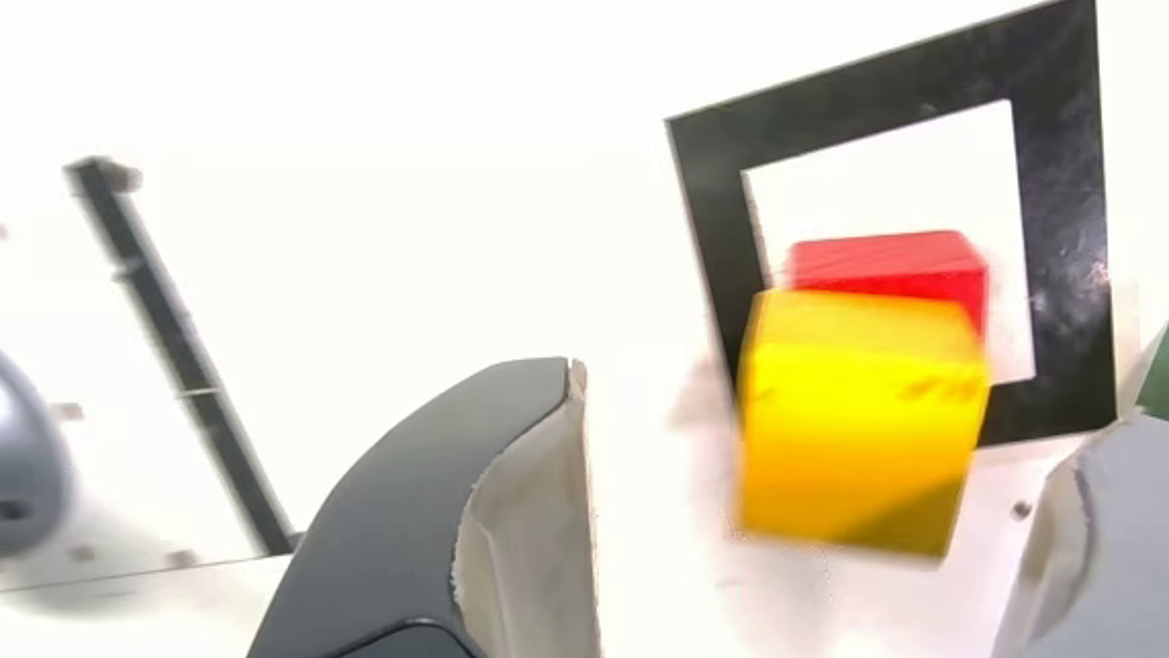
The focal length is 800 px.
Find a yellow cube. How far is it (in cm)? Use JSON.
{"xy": [863, 417], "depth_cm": 14.1}
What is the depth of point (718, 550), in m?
0.254
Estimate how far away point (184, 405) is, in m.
0.284
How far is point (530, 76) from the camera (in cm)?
20.7
